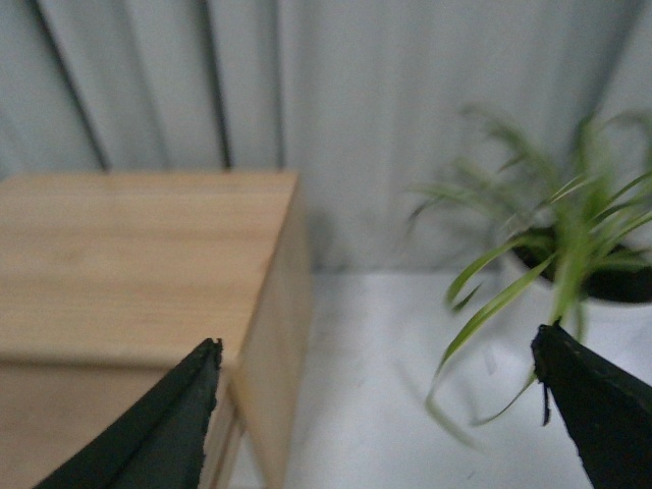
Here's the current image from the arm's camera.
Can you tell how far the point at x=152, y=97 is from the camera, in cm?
47.0 centimeters

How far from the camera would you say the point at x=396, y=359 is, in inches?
19.1 inches

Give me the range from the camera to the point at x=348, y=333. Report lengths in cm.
52.0 centimeters

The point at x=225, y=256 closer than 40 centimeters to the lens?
Yes

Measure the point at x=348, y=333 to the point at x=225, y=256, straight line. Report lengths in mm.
256 millimeters

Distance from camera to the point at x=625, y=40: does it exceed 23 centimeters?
Yes

